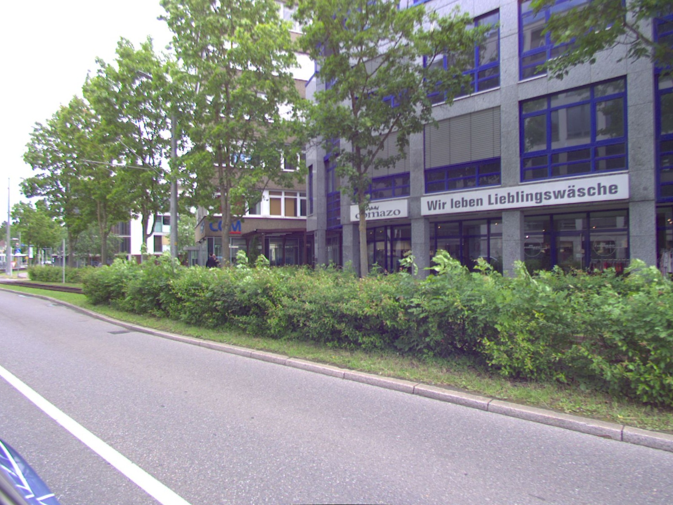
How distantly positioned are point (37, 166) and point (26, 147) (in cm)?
289

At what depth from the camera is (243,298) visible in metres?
8.06

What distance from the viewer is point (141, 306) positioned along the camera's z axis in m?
11.0

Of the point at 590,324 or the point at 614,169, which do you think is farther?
the point at 614,169

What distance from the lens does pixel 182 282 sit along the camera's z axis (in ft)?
30.6

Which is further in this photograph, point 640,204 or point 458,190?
point 458,190

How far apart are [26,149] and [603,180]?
38457mm

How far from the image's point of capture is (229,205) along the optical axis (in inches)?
733

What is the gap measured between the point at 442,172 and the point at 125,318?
12.0 metres

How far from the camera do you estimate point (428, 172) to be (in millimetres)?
16699

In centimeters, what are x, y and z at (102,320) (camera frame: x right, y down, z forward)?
(-648, 183, 1175)

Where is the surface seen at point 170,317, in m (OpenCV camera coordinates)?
(-4.09, 1.57, 10.44)

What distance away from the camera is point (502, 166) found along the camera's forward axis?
1463 cm

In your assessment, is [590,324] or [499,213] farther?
[499,213]

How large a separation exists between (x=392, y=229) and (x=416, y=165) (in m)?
4.70

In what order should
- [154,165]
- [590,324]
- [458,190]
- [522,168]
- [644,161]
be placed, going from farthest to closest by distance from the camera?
1. [154,165]
2. [458,190]
3. [522,168]
4. [644,161]
5. [590,324]

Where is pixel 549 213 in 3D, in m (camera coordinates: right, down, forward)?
(8.22, -1.46, 16.06)

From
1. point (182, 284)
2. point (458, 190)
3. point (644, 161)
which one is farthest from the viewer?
point (458, 190)

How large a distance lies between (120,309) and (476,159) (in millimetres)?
12865

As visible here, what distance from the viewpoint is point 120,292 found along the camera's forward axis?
12.5 metres

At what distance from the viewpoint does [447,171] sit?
53.2ft

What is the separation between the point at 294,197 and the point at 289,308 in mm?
26292

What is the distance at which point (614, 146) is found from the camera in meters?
12.5
